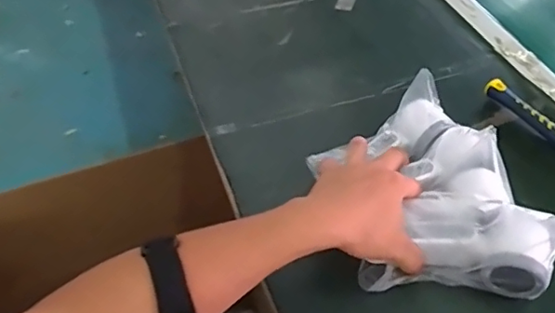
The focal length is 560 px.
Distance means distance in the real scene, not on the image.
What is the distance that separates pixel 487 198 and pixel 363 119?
0.767 ft

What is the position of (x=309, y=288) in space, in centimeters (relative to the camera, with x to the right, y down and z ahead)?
(3.4, 12.6, 53.7)

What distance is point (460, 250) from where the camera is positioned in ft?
1.586

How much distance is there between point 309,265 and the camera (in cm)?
54.6

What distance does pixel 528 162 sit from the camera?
1.857 feet

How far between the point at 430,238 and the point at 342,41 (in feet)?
1.217

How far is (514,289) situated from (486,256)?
0.040 meters

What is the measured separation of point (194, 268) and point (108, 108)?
1625mm

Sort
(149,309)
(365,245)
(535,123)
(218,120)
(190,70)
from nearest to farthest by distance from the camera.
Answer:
1. (149,309)
2. (365,245)
3. (535,123)
4. (218,120)
5. (190,70)

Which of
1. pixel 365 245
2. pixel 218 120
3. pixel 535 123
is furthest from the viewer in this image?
pixel 218 120

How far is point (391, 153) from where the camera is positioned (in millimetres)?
532

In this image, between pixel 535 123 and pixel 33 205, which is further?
pixel 33 205

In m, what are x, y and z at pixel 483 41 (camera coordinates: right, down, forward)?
(0.294, -0.163, 0.749)

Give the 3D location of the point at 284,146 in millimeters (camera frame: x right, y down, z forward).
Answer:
(12, -12, 679)

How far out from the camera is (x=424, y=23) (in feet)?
2.556

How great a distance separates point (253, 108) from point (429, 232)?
291mm

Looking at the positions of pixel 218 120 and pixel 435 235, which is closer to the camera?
pixel 435 235

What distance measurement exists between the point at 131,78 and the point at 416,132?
62.64 inches

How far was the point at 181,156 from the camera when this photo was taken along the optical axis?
850mm

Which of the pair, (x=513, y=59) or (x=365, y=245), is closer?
(x=365, y=245)

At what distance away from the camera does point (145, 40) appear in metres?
2.142

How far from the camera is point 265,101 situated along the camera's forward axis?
27.45 inches

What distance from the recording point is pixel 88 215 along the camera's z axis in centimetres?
85.4
